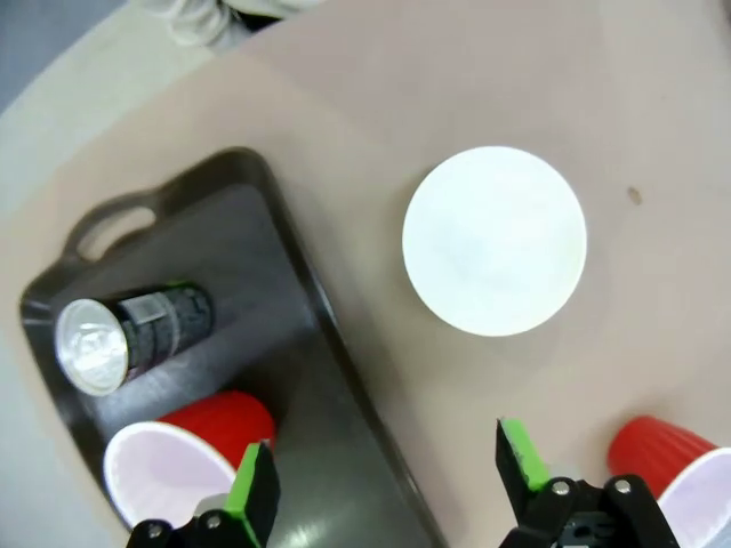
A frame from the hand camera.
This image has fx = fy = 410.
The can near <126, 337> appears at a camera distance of 18.0 cm.
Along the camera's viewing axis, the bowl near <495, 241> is 24.9 cm out.
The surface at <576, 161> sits 27.2 cm from the camera.
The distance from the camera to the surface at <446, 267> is 24.9 cm.
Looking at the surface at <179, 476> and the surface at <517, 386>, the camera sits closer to the surface at <179, 476>.
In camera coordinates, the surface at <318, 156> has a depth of 27.0 cm.
